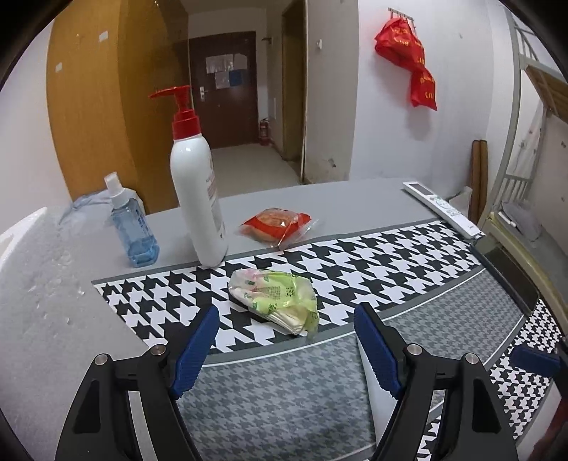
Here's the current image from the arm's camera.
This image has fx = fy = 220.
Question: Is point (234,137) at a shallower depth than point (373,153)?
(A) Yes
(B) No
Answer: B

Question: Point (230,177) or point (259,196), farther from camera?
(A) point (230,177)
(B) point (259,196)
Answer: A

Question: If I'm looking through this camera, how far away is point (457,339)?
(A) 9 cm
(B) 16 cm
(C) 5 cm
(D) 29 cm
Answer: B

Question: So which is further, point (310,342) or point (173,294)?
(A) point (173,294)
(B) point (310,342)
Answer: A

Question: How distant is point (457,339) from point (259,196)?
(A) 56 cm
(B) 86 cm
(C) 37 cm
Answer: C

